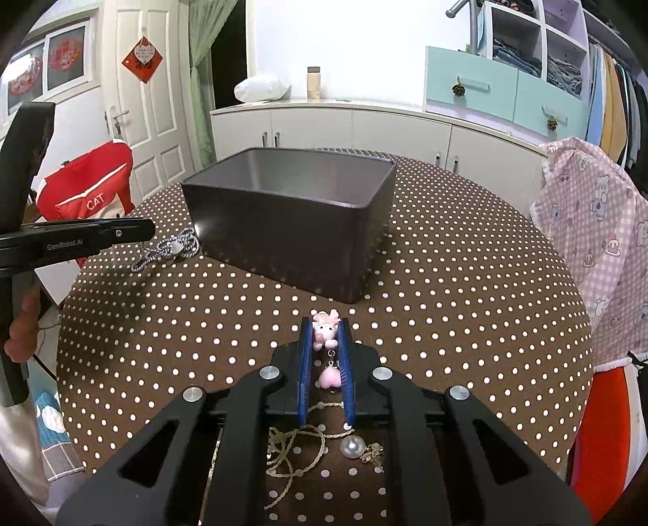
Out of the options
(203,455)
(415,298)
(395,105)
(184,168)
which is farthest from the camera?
(184,168)

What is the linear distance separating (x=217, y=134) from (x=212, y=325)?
129.0cm

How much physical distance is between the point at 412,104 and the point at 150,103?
180.6 cm

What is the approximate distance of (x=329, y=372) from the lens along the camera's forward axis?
11.0 centimetres

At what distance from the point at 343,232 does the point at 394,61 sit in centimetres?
135.8

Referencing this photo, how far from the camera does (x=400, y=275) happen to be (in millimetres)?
177

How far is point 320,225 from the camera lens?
0.129 meters

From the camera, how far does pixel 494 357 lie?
4.68 inches

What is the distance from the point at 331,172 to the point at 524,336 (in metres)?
0.182

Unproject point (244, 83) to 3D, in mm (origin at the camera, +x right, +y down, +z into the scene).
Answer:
(-451, -1026, 1102)

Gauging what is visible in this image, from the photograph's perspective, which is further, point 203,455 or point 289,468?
point 289,468

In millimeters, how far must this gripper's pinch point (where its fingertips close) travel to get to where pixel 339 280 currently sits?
34

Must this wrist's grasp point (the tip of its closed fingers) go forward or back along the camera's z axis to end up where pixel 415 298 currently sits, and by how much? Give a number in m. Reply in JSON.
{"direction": "forward", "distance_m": 0.030}

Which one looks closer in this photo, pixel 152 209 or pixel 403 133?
pixel 152 209

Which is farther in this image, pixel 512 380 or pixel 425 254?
pixel 425 254

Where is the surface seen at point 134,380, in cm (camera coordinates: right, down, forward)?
(-11.4, 7.0, 10.7)

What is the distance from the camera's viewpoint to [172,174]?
68.15 inches

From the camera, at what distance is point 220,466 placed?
0.127 feet

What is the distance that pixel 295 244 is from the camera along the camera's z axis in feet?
0.475

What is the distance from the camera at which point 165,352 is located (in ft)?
0.413

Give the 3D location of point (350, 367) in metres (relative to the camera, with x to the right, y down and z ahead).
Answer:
(0.010, 0.037, 0.083)

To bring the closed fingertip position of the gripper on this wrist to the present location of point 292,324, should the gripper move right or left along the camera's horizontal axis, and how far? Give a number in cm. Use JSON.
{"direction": "left", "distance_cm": 1.9}

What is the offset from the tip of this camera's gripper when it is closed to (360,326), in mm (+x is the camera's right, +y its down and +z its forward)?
(21, 0, 15)

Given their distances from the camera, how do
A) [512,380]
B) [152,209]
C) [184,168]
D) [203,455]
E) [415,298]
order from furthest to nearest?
[184,168] > [152,209] > [415,298] > [512,380] > [203,455]

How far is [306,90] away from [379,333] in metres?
1.389

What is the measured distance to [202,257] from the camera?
19.5cm

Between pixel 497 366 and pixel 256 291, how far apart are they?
0.538 feet
